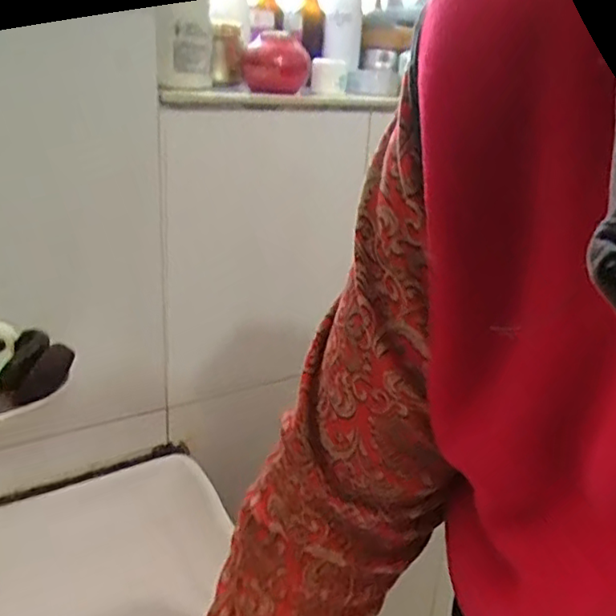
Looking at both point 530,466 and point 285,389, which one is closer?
point 530,466

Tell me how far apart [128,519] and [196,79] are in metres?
0.477

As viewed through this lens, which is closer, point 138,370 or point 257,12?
point 138,370

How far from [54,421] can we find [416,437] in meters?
0.457

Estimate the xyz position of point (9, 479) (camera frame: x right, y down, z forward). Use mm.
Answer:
(-300, 172, 630)

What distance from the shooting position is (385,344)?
28.3 centimetres

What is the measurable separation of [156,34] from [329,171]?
0.838 feet

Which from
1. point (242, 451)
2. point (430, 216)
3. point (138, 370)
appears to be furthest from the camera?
point (242, 451)

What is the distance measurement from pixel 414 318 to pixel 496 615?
132mm

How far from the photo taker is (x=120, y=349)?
2.071 feet

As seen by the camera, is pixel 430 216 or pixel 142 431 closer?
pixel 430 216

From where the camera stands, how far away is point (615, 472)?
0.631 feet

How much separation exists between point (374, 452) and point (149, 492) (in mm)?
457

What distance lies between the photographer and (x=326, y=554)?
1.128 feet

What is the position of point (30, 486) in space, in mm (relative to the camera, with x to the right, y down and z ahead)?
(-285, 183, 645)

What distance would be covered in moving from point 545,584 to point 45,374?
1.435ft

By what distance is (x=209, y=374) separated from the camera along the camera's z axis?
0.719 metres

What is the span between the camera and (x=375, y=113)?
734 millimetres

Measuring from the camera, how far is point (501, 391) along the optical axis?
22.9cm

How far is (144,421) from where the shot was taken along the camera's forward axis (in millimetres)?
695

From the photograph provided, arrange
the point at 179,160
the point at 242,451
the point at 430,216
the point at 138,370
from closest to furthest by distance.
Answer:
the point at 430,216 → the point at 179,160 → the point at 138,370 → the point at 242,451

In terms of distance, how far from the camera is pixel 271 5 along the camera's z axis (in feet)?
2.701

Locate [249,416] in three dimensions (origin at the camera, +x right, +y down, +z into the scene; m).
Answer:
(-0.071, 0.133, 0.769)
